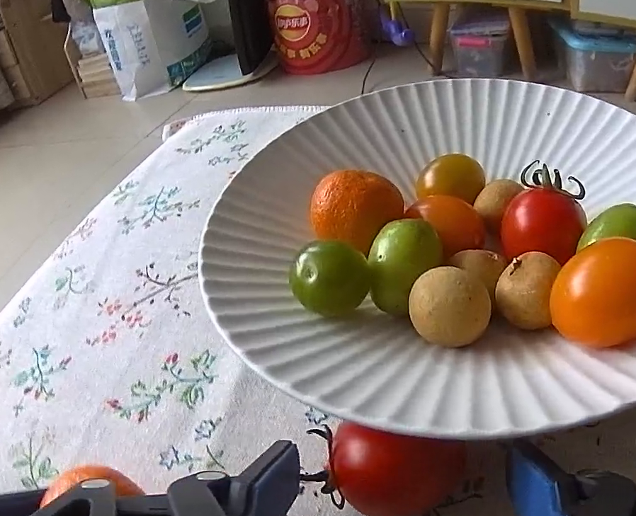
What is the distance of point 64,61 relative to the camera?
1807mm

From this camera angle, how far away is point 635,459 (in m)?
0.14

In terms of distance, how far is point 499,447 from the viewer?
15.1cm

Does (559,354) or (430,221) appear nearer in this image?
(559,354)

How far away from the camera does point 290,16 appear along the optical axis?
1.17 m

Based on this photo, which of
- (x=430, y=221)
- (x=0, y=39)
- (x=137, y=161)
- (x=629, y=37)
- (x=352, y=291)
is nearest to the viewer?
(x=352, y=291)

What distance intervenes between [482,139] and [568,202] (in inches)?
3.30

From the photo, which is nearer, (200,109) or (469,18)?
(469,18)

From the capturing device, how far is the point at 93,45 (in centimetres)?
144.1

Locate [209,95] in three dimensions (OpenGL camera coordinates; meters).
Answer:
(-0.289, 0.421, -1.306)

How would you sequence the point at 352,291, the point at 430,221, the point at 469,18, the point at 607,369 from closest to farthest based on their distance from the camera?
the point at 607,369 → the point at 352,291 → the point at 430,221 → the point at 469,18

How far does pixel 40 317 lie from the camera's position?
0.870 ft

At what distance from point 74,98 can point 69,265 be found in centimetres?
166.0

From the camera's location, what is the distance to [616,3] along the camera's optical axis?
2.591 ft

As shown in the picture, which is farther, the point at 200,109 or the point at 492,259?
the point at 200,109

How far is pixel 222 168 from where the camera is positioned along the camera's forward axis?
330mm

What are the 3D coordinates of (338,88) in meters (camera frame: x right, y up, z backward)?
(0.036, 0.383, -1.152)

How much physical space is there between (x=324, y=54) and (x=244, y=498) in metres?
1.24

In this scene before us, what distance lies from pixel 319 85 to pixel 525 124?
101.0cm

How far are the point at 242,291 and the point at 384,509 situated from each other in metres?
0.09

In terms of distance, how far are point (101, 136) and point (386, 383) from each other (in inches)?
54.13

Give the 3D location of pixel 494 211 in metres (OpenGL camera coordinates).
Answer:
(0.069, 0.019, -0.199)

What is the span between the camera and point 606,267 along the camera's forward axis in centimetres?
13.1
